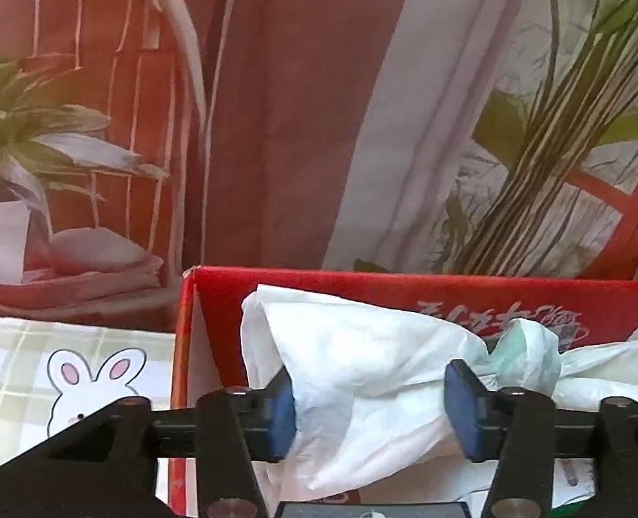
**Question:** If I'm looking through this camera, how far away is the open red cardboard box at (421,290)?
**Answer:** 22.8 centimetres

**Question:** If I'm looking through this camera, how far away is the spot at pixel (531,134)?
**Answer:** 35.4 centimetres

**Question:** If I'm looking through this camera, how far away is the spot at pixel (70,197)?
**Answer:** 33.1 centimetres

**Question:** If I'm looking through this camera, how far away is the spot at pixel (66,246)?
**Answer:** 36.1 centimetres

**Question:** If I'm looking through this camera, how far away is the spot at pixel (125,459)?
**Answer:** 7.2 centimetres

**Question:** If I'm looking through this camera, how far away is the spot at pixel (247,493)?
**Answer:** 6.5 centimetres

